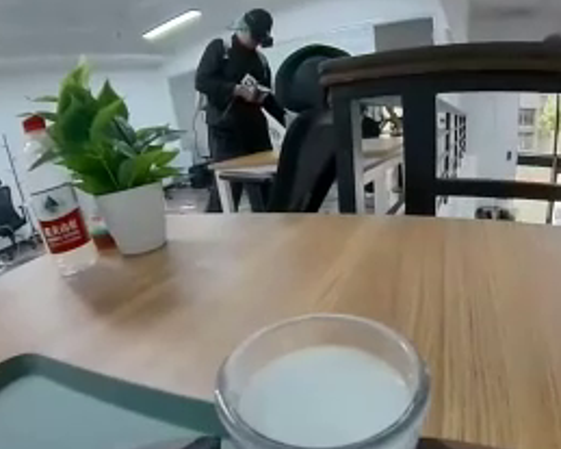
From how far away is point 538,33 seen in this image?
5.365 meters

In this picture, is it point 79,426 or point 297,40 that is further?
point 297,40

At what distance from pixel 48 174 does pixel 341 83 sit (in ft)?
1.692

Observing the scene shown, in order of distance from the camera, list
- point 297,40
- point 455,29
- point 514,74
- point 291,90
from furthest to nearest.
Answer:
1. point 297,40
2. point 455,29
3. point 291,90
4. point 514,74

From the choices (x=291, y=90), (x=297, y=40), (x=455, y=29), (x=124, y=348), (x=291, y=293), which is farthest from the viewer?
(x=297, y=40)

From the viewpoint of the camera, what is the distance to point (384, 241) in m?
0.415

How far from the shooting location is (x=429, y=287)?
0.286m

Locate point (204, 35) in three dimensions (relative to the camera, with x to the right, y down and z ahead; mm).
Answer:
(-1499, -3725, 6173)

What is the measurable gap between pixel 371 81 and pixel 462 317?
1.609ft

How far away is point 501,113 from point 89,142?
27.336 ft

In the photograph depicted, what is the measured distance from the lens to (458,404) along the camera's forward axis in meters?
0.152

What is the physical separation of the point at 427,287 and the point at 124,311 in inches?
12.26

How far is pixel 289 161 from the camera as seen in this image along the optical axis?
745mm

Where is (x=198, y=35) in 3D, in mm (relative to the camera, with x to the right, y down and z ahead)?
(-1641, -3764, 6222)

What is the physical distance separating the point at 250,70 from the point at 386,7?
12.579 ft

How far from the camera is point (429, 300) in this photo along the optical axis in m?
0.264

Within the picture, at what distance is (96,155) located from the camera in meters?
0.465

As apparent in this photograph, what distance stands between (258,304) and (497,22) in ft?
27.298

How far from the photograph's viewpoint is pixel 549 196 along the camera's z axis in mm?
504

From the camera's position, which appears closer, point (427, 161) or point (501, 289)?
point (501, 289)

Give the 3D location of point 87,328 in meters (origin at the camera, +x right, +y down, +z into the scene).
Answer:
(-0.199, 0.100, 0.300)

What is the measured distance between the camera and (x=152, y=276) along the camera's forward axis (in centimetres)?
41.2
